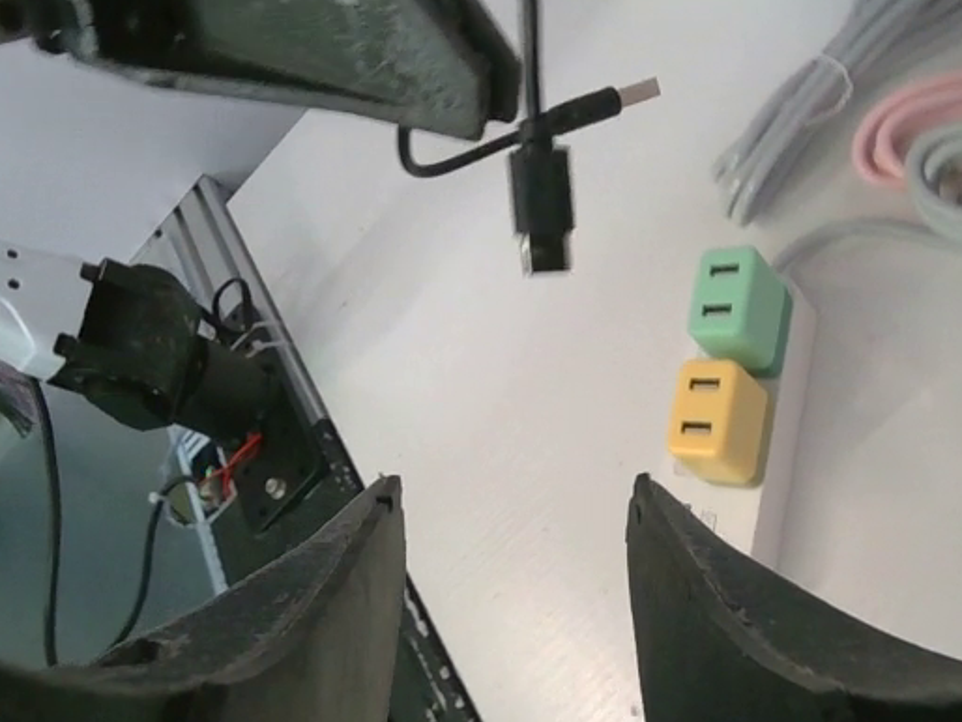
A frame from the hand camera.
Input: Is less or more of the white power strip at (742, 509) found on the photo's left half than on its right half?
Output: less
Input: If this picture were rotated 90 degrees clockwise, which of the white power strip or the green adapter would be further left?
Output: the white power strip
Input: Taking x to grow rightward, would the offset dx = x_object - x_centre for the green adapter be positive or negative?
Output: positive
